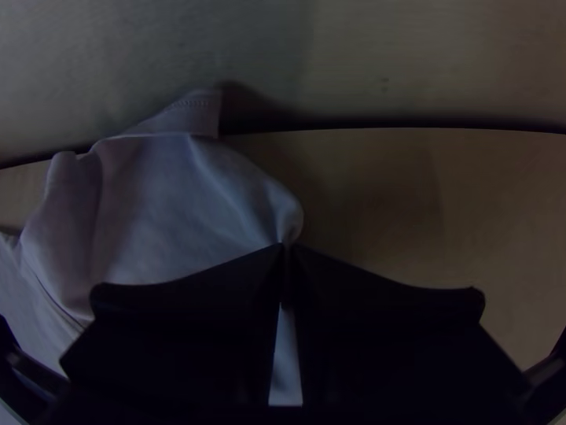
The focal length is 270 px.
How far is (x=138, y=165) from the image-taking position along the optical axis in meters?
0.122

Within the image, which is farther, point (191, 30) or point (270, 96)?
point (270, 96)

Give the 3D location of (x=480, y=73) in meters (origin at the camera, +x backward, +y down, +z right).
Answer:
(-0.091, -0.064, 0.096)

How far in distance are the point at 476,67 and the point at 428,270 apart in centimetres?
9.7

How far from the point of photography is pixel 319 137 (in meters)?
0.125

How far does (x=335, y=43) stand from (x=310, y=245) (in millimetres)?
84

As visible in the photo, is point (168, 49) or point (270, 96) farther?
point (270, 96)

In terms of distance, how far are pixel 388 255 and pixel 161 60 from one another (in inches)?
5.21

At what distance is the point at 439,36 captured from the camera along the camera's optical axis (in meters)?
0.077

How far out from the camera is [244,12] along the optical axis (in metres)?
0.076

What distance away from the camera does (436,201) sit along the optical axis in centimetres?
11.1

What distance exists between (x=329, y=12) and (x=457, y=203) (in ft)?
0.329

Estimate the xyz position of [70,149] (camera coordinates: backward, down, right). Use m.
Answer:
(-0.173, -0.046, -0.182)

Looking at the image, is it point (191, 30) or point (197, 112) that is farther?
point (197, 112)

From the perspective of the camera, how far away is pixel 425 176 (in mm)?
114

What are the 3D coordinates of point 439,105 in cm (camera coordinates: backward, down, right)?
(-11.9, -5.5, 8.4)

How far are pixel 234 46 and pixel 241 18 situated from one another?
0.015 meters

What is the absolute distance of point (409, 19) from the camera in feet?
0.239

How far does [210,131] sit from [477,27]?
12.5 centimetres

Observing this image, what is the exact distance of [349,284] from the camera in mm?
59

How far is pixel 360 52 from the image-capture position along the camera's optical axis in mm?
93
